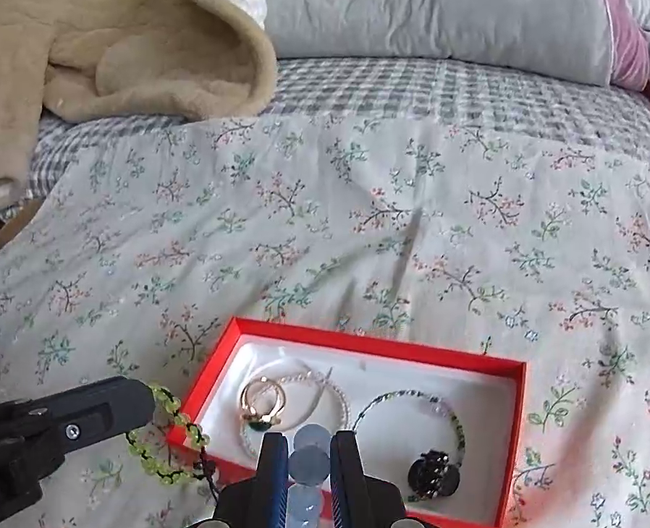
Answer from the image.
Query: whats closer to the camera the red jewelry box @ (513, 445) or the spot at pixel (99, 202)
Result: The red jewelry box @ (513, 445)
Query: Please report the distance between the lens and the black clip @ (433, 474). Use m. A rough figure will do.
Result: About 0.18 m
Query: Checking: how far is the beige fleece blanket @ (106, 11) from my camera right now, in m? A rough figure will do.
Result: About 0.76 m
